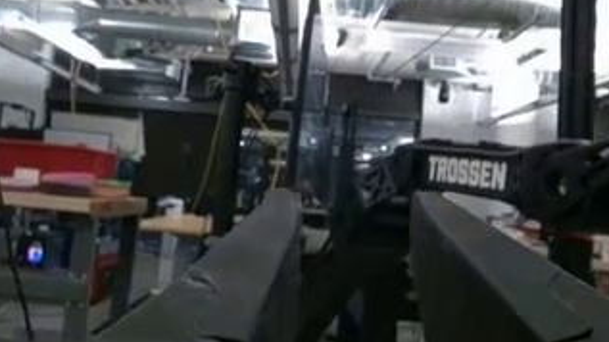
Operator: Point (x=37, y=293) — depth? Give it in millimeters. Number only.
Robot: 2363
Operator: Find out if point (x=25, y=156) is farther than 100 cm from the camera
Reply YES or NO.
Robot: YES
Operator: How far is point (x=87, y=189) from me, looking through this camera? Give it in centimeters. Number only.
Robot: 244.0
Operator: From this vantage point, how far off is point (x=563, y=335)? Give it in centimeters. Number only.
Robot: 6.3
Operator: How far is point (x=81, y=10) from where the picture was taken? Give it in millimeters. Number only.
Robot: 5381
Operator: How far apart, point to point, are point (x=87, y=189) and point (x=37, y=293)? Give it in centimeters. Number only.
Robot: 41.8
